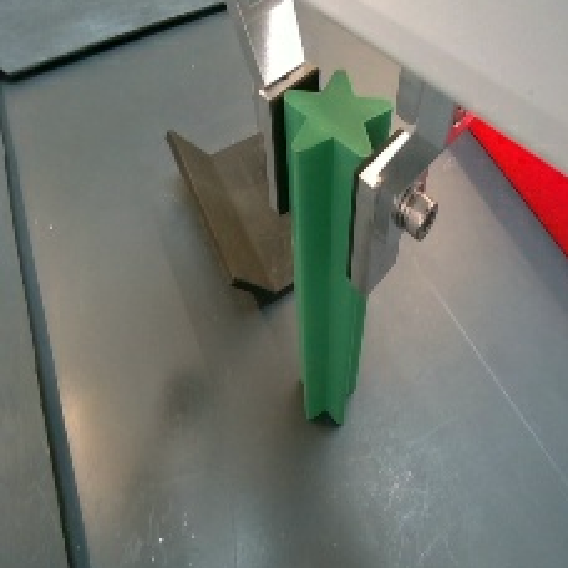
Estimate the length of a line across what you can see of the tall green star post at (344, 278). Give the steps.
Physical size: about 14.2 cm
Endpoints: (336, 76), (350, 394)
Size in pixels = sqrt((350 - 336)^2 + (394 - 76)^2) = 318 px
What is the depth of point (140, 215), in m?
0.302
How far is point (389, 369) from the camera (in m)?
0.249
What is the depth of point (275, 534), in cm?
20.8
